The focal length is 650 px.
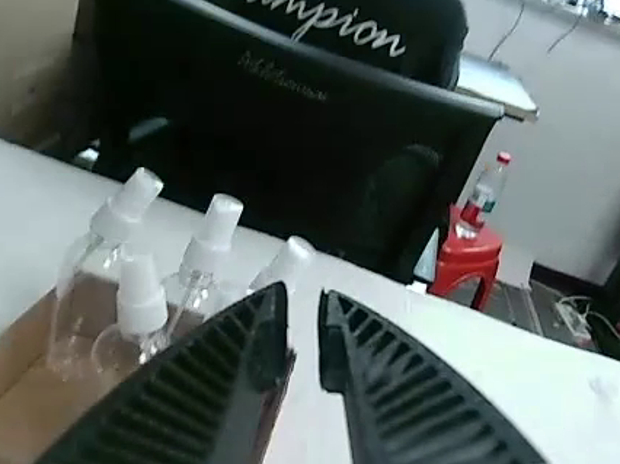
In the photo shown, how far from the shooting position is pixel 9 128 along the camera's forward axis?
1690mm

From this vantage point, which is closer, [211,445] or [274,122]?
[211,445]

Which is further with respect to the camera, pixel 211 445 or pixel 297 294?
pixel 297 294

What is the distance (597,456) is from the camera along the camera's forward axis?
544mm

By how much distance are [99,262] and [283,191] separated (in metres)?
0.471

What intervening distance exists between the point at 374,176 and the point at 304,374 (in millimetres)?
358

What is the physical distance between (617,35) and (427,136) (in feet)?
6.744

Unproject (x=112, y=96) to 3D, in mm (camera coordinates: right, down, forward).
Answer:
(-250, -172, 840)

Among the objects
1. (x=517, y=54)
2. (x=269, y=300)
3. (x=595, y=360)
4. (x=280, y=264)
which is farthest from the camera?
(x=517, y=54)

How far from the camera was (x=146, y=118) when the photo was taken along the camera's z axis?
0.837 meters

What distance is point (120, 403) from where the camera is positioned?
96 millimetres

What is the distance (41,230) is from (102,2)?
12.28 inches

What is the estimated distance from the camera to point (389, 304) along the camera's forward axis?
2.105ft

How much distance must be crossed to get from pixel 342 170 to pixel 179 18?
257mm

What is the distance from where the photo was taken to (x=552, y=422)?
22.17 inches

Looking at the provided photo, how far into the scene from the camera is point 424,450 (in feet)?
0.290

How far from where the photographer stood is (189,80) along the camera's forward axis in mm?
770

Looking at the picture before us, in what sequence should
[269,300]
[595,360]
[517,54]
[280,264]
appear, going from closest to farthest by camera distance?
[269,300]
[280,264]
[595,360]
[517,54]

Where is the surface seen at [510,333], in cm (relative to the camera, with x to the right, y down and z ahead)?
(20.4, 10.4, 66.6)

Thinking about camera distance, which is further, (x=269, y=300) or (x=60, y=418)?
(x=60, y=418)

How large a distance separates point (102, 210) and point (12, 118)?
58.35 inches

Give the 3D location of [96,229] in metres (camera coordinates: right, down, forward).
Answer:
(-0.120, -0.002, 0.378)

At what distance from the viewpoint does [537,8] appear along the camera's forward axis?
2426mm
